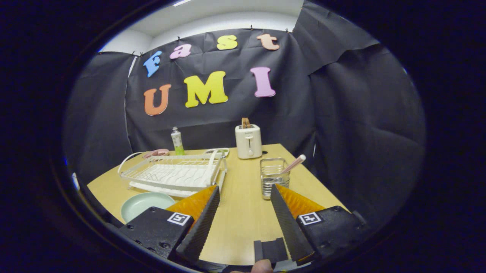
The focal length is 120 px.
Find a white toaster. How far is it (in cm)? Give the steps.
Position in the image: (248, 137)
Edge pixels: (236, 142), (260, 140)
Size in the image = √((260 - 236)² + (142 - 140)²) = 24 px
Physical size ≈ 11.6 cm
Distance = focal length × physical size / size in the image = 120 × 11.6 / 24 = 58.0 cm
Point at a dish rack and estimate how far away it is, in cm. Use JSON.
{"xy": [176, 175], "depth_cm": 39.5}
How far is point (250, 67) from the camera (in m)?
0.809
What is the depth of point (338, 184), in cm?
57.5
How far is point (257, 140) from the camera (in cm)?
57.8
